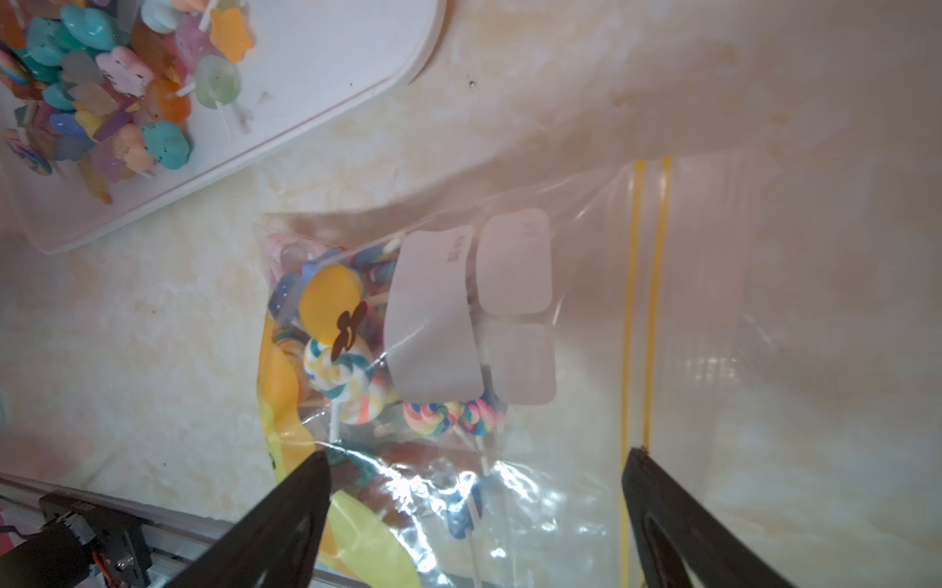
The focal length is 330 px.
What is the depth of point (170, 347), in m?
0.24
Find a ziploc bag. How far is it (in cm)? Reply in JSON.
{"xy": [433, 297], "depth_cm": 10.0}
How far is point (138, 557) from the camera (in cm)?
31.5
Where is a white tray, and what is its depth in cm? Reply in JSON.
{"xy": [335, 52], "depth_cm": 14.5}
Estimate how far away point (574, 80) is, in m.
0.12
